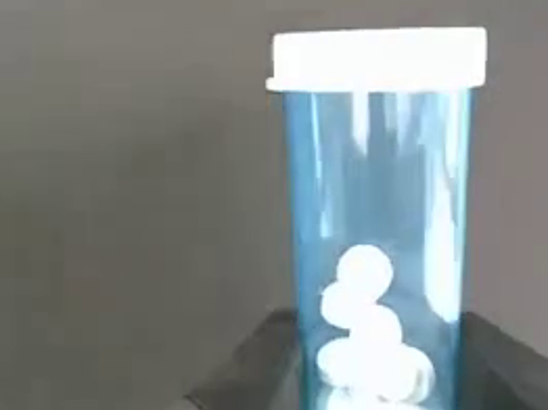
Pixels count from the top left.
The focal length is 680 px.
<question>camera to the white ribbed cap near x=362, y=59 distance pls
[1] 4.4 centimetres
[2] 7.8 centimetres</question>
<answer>[2] 7.8 centimetres</answer>
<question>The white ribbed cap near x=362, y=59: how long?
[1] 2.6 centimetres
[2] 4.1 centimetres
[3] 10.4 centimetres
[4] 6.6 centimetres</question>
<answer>[1] 2.6 centimetres</answer>
